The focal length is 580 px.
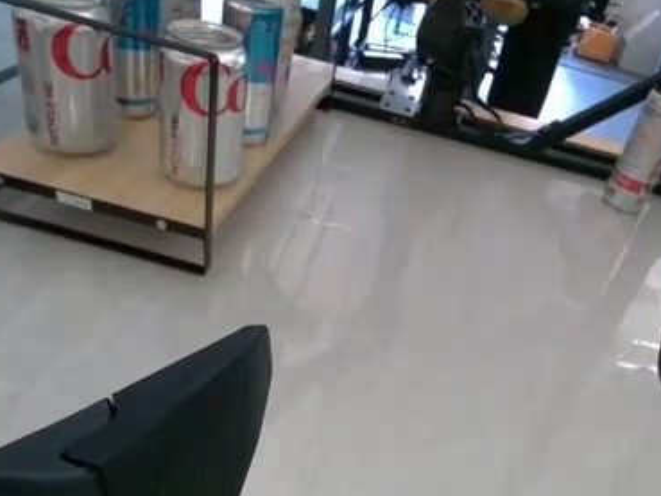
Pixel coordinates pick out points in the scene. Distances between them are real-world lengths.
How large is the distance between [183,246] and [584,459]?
14.24 inches

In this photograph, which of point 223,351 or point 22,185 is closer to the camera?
point 223,351

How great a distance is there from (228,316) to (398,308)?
144 mm

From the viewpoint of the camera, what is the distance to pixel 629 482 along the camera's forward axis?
1.271 feet

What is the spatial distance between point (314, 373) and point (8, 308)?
0.21 meters

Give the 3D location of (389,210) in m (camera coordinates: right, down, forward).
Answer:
(0.067, -0.042, 0.643)

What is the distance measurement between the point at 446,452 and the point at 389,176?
0.40 metres

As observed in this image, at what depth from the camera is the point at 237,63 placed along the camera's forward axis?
1.499 feet

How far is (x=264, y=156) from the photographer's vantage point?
0.58m

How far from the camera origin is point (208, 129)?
43.1 cm

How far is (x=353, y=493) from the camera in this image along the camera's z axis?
1.155ft

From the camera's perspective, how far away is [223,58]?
1.455 feet

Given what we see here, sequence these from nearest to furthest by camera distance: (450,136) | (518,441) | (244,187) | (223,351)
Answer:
(223,351)
(518,441)
(244,187)
(450,136)

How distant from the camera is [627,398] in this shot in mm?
459

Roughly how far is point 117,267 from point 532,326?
36.0cm

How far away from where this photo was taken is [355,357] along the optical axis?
447 millimetres

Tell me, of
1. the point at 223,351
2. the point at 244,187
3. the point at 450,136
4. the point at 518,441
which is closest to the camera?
the point at 223,351

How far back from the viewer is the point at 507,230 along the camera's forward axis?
658 mm

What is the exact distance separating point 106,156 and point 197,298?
0.498 ft

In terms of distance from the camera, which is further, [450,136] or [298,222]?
[450,136]

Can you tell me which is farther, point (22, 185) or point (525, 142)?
point (525, 142)

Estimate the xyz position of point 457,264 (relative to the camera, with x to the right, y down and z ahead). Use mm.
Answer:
(130, 16, 579)

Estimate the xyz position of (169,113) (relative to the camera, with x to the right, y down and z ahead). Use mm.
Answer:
(-124, -105, 476)
